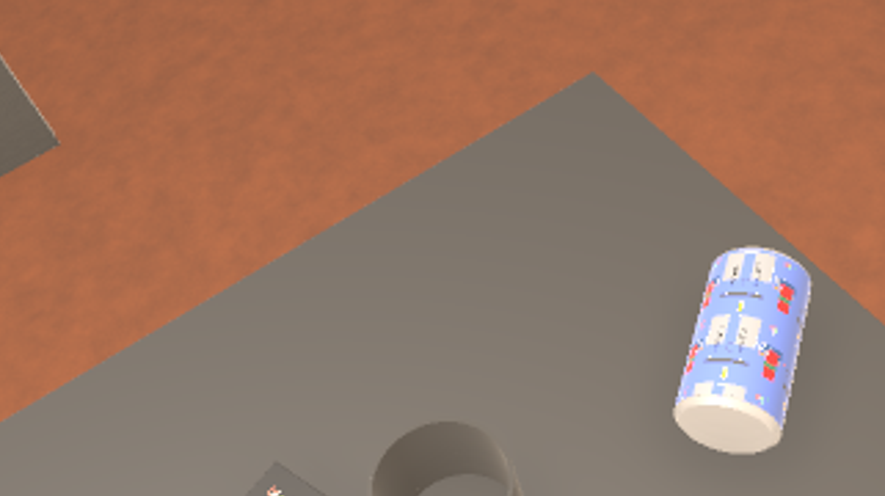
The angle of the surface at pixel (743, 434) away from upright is 0 deg.
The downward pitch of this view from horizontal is 50 deg.
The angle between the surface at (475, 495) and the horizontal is 0 deg.
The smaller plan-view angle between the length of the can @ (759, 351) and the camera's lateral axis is 70 deg.
